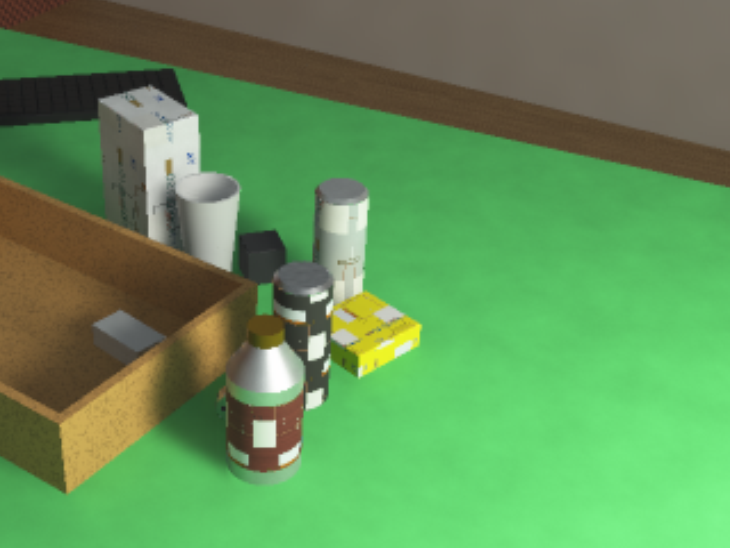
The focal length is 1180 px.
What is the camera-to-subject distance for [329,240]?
116.3 cm

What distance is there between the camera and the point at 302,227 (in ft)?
4.451

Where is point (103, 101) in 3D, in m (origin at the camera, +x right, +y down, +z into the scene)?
(-0.274, -0.181, 1.224)

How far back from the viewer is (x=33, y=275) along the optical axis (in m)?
1.234

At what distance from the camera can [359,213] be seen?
1.152 meters

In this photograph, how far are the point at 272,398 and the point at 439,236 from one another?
0.467 m

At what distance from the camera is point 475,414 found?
3.568ft

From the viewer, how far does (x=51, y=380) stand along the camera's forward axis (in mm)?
1087

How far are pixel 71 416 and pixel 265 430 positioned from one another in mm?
156

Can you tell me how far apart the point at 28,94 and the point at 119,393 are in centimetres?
73.8

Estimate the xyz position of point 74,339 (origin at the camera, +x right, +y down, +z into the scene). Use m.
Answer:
(-0.285, 0.064, 1.143)

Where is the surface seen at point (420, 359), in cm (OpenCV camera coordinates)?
(5.4, 8.3, 115.4)

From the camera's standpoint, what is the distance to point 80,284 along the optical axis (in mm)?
1225

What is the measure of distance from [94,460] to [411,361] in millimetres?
328

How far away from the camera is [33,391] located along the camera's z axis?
3.514 ft

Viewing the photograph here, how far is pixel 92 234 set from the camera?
3.953 ft
